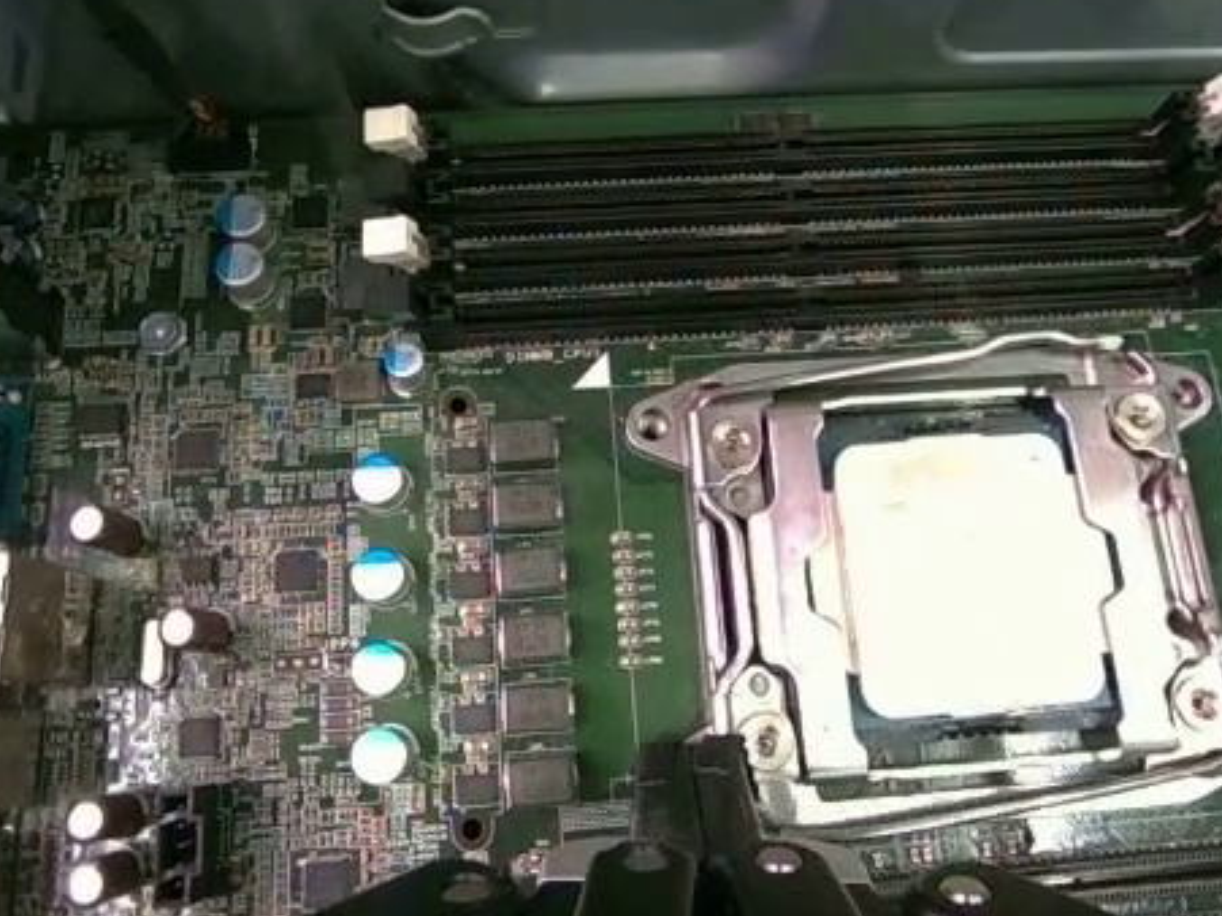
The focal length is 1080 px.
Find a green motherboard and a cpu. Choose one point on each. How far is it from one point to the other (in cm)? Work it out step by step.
Green motherboard: at (280, 489), depth: about 17.7 cm
Cpu: at (968, 556), depth: about 17.1 cm
Offset in the image plane: about 11.2 cm
Depth offset = 17.7 - 17.1 = 0.6 cm
Distance = sqrt(offset in the image plane^2 + depth offset^2) = sqrt(11.2^2 + 0.6^2) = 11.2 cm
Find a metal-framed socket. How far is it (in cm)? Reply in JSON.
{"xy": [711, 518], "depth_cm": 17.5}
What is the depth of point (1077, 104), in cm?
20.6
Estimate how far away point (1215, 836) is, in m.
0.17
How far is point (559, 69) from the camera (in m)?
0.20
